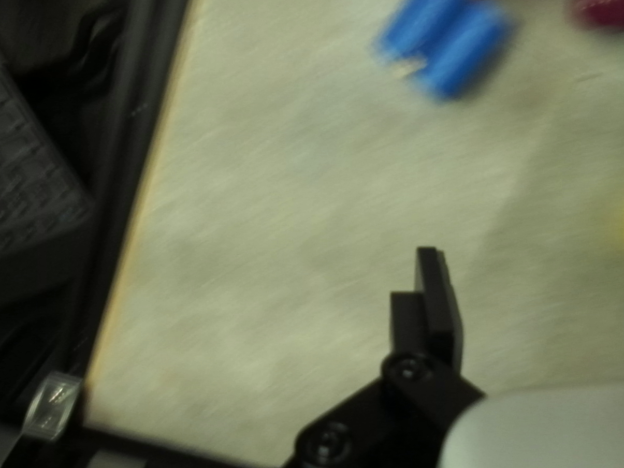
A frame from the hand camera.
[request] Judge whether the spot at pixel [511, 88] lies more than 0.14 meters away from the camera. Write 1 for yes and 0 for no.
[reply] 1
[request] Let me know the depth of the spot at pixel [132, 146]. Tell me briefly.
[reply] Looks like 0.278 meters.
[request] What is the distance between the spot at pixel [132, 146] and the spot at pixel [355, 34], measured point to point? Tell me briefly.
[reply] Roughly 0.119 meters in a straight line.
